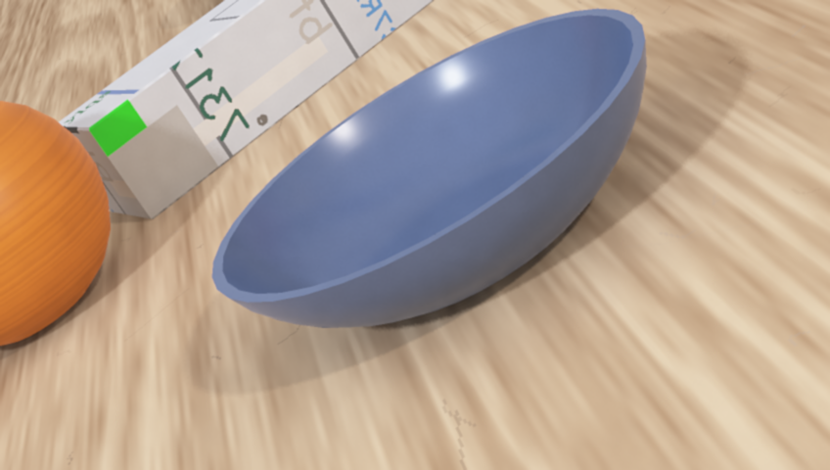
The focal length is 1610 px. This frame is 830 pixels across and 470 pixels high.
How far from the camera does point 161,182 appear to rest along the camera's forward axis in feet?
1.87

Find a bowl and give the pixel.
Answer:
(442, 177)

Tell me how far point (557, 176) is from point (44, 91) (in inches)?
25.19

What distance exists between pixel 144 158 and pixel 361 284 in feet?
0.81

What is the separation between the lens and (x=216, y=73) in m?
0.58

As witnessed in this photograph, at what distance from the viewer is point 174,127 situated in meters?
0.57

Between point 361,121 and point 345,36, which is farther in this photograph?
point 345,36

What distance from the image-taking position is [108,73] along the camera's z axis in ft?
2.83

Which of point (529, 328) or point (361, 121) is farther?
point (361, 121)

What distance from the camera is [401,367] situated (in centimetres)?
35.8

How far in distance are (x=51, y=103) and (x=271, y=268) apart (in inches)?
20.04

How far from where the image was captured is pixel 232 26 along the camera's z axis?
1.901 feet

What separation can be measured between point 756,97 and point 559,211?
0.219ft

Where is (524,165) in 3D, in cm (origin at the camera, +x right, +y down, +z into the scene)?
(2.8, -1.8, 41.1)

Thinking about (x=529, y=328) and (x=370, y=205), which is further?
(x=370, y=205)

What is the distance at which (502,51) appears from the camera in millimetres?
427

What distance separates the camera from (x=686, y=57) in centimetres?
42.6

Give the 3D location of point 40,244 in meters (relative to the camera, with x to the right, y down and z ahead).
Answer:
(-0.115, 0.003, 0.495)
